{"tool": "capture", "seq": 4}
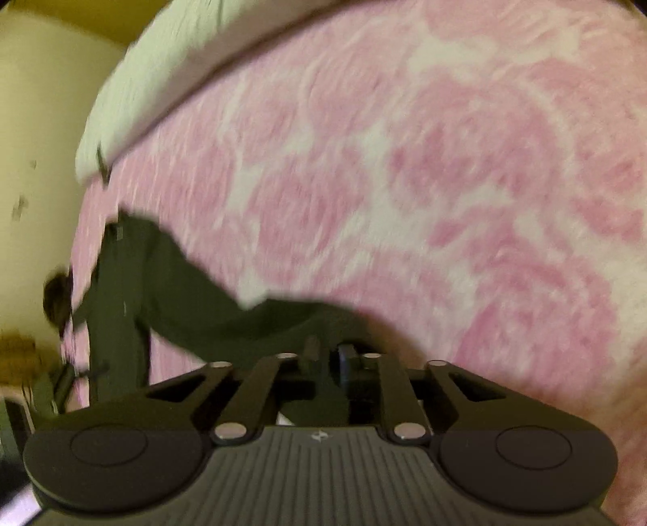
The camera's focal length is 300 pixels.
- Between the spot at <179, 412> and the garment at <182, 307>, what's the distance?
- 323 mm
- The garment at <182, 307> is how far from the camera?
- 354 mm
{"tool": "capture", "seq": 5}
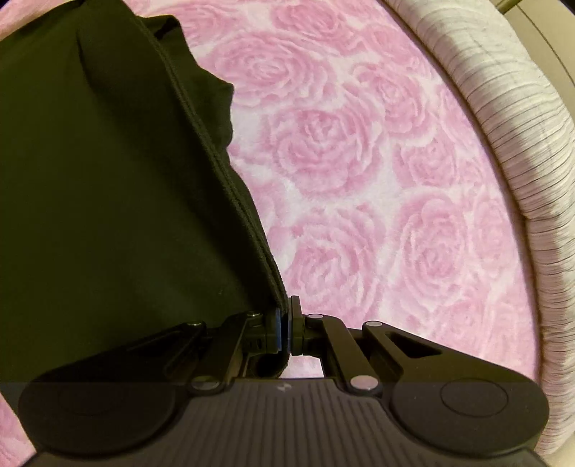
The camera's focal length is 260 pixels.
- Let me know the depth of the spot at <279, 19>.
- 248 mm
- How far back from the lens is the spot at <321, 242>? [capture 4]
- 247 mm
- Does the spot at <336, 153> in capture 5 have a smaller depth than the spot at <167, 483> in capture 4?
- No
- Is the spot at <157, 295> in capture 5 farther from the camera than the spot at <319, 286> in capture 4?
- No
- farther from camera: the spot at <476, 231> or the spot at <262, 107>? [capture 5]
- The spot at <476, 231>
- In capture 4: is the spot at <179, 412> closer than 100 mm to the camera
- Yes
